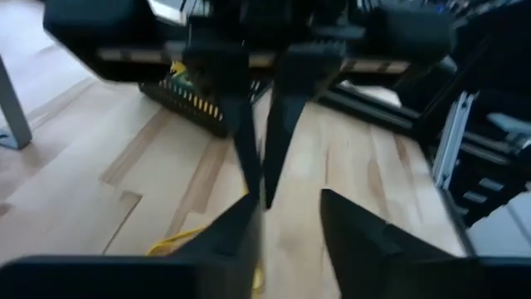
Suppose a robot drags the perforated stand at (15, 138) a little to the left. Relative to the image, is that away from the centre or toward the centre? Away from the centre.
On which side should I place a label so it stays clear of the perforated stand at (15, 138), left or right? Right.
